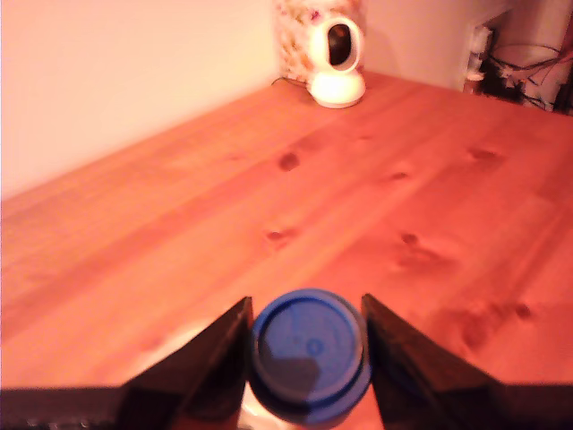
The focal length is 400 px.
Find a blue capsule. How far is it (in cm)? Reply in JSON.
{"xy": [308, 355], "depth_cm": 10.9}
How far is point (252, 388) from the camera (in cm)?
10.8
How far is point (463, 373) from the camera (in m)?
0.080
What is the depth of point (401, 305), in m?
0.322
